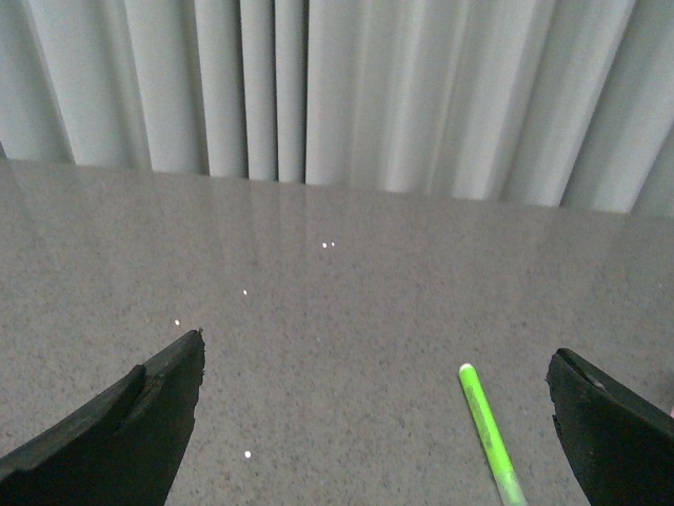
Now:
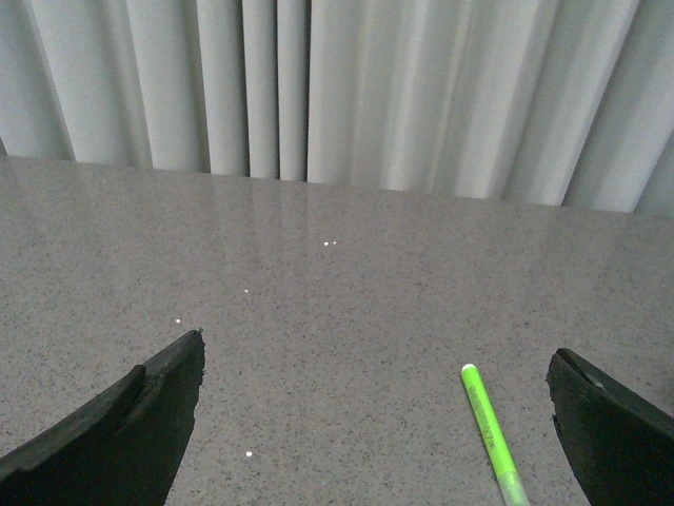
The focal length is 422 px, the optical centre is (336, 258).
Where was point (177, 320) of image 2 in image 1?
[176, 322]
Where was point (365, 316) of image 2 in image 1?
[364, 317]
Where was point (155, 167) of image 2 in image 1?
[154, 169]
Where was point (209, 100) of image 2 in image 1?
[207, 103]
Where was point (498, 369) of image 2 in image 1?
[496, 369]
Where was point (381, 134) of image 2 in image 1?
[379, 135]
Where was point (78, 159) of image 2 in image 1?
[77, 162]
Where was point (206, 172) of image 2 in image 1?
[205, 174]
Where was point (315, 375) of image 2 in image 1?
[313, 376]
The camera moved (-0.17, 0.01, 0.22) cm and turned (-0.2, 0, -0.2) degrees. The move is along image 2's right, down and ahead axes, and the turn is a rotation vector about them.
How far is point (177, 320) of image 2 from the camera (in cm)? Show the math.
Same point in image 1: (176, 322)
Lens distortion: small
Corrected for the turn = (176, 322) rotated by (0.2, 0, 0.2) degrees = (176, 320)
Shift in x = 176 − 177 = -1 px, too small to triangulate
Depth ≈ 41.8 cm
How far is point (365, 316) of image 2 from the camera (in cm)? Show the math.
Same point in image 1: (364, 317)
Lens distortion: small
Corrected for the turn = (364, 317) rotated by (0.2, 0, 0.2) degrees = (364, 316)
Shift in x = 364 − 365 = -1 px, too small to triangulate
Depth ≈ 43.5 cm
